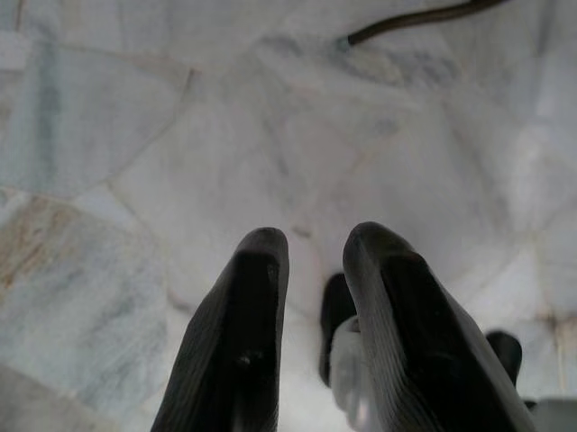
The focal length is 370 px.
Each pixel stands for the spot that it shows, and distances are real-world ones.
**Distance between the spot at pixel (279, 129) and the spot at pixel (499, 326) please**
roughly 53.6 centimeters

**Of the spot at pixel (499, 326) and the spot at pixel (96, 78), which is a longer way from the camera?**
Looks like the spot at pixel (96, 78).

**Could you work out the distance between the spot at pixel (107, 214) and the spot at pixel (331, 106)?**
Just about 47.4 centimeters.

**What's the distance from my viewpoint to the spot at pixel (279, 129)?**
The camera is 70.0 centimeters from the spot at pixel (279, 129).

